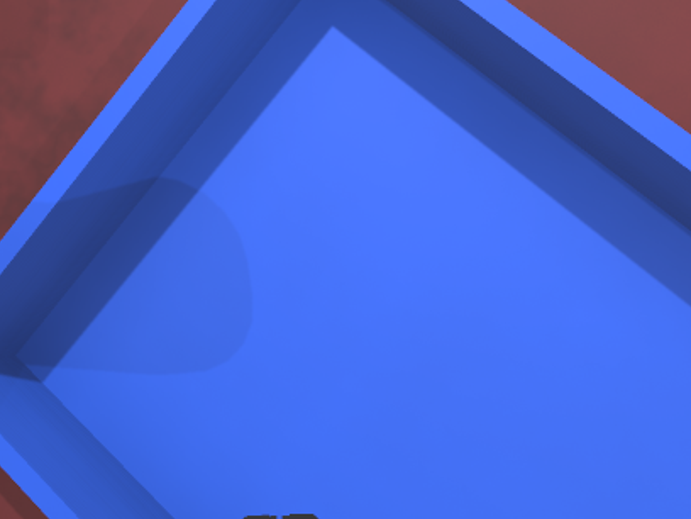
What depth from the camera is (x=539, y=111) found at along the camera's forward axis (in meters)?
0.263

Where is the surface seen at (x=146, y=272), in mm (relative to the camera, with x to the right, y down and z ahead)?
(-78, 5, 287)

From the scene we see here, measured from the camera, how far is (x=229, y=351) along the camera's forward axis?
0.279 metres

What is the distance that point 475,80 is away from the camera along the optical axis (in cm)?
27.3

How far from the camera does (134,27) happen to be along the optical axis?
0.300 meters

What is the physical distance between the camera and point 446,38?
268mm

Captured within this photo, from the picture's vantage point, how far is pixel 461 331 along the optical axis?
26.6 centimetres

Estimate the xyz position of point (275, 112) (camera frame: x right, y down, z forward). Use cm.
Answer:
(-2.7, -5.5, 28.4)

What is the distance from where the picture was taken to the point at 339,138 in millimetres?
279

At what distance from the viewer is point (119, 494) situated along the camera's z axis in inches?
10.34

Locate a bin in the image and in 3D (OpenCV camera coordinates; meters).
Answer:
[420, 326], at (0.027, 0.024, 0.269)
